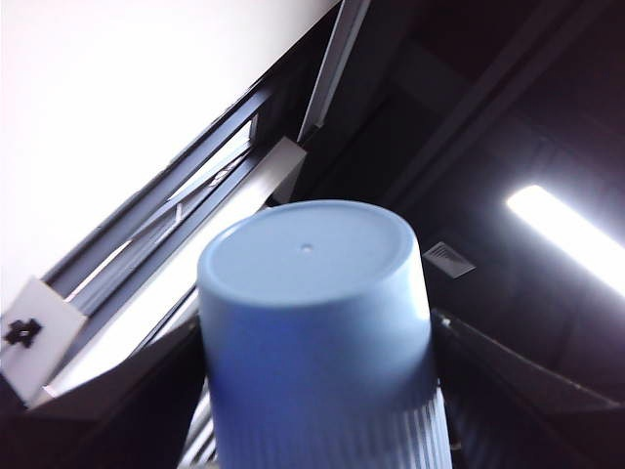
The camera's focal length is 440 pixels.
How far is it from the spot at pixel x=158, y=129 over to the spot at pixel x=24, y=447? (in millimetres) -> roughly 1456 mm
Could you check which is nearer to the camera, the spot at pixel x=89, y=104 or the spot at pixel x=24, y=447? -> the spot at pixel x=24, y=447
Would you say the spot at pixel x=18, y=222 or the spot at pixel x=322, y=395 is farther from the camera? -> the spot at pixel x=18, y=222
